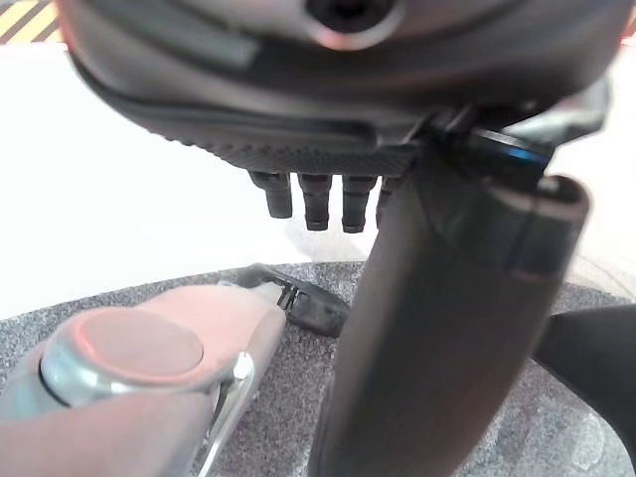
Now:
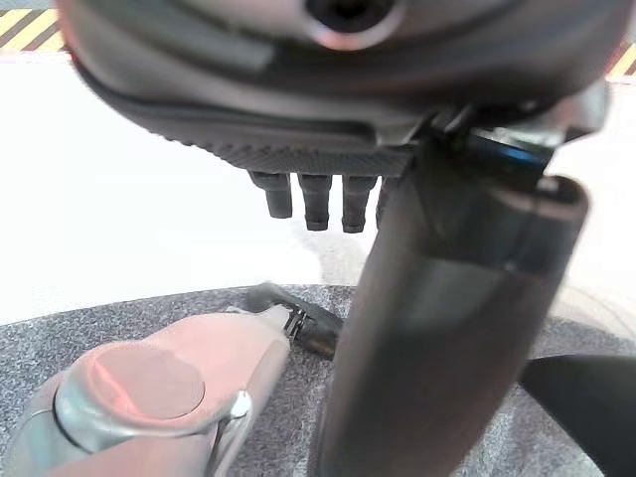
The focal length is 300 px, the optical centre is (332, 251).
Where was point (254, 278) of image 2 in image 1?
[245, 262]
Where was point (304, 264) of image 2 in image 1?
[294, 242]
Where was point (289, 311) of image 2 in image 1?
[281, 288]
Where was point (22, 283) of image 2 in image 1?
[6, 279]
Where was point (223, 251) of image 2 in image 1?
[210, 234]
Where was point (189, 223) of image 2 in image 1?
[173, 207]
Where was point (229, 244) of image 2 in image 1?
[216, 227]
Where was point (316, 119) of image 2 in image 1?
on the gripper
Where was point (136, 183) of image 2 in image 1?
[116, 170]
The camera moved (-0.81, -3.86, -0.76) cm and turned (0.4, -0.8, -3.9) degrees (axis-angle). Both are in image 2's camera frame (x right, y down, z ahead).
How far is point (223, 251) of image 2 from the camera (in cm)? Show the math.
In image 1: (210, 234)
Lens distortion: small
Without the rotation = (210, 234) rotated by (-0.4, 0.8, 3.9) degrees = (216, 228)
Shift in y = 228 - 251 = -23 px
Pixels from centre = 228 - 251 = -23 px
Depth = (focal length * move down - pixels from centre * move ahead) / shift = (300 * (-3.86) - (-23) * (-0.76)) / (-23) = (-1158 - 17.48) / (-23) = -1175.48 / (-23) = 51.1 cm
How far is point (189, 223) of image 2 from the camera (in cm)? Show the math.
In image 1: (173, 207)
Lens distortion: small
Without the rotation = (173, 207) rotated by (-0.4, 0.8, 3.9) degrees = (182, 199)
Shift in y = 199 - 223 = -24 px
Pixels from centre = 199 - 251 = -52 px
Depth = (focal length * move down - pixels from centre * move ahead) / shift = (300 * (-3.86) - (-52) * (-0.76)) / (-24) = (-1158 - 39.52) / (-24) = -1197.52 / (-24) = 49.9 cm
